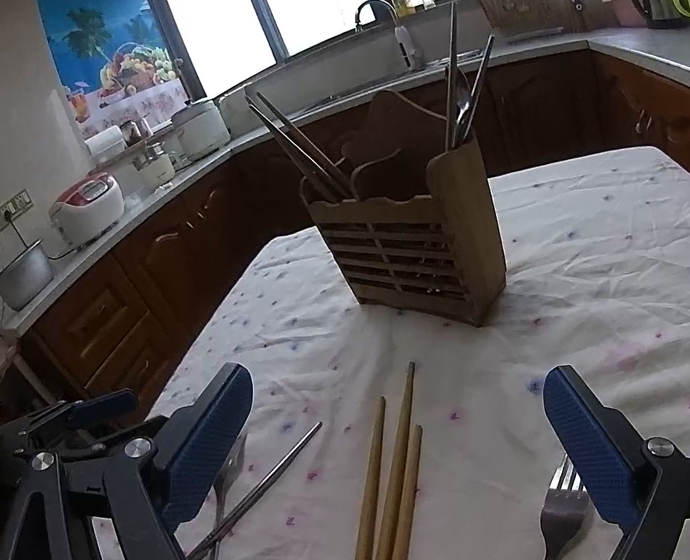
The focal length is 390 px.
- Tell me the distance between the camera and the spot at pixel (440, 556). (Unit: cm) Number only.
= 15.0
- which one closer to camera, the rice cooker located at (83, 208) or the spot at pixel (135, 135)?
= rice cooker located at (83, 208)
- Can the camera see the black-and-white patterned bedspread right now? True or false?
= False
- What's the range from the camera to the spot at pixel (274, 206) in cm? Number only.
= 149.4
